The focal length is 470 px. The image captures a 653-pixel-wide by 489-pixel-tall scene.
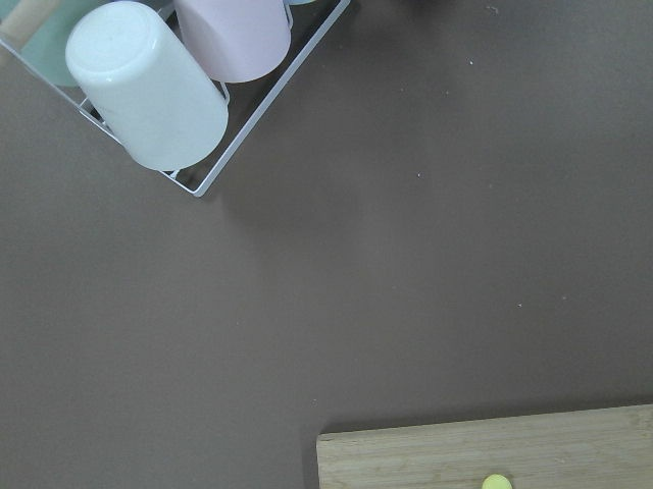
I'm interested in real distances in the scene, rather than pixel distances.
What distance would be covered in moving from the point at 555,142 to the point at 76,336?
0.438m

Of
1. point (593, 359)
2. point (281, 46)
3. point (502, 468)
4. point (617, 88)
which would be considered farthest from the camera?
point (617, 88)

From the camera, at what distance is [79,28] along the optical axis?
262 mm

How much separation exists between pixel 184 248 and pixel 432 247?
210mm

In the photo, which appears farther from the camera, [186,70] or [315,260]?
[315,260]

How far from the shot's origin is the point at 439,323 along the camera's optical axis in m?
0.385

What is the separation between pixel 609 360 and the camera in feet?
1.229

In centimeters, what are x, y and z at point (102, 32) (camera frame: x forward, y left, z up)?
(25.8, 12.3, 11.8)

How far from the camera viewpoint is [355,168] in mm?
408

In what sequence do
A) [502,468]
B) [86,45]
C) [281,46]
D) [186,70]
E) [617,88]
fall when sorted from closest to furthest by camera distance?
[86,45]
[186,70]
[281,46]
[502,468]
[617,88]

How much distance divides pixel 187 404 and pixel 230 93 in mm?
270

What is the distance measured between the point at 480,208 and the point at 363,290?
0.393 ft

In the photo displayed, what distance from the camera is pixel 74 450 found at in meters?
0.385

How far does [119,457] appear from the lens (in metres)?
0.383

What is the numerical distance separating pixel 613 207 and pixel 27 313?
0.503 m

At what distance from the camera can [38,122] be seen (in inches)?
16.86

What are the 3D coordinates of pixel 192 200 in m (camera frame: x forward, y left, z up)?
(0.411, 0.116, 0.040)

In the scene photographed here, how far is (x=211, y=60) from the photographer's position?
1.034 ft

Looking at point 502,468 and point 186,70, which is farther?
point 502,468

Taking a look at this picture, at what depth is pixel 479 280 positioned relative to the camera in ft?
1.276

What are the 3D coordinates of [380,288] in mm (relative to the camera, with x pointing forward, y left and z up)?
(392, -44, -35)

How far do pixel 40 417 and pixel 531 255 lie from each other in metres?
0.427

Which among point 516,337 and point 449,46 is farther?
point 449,46
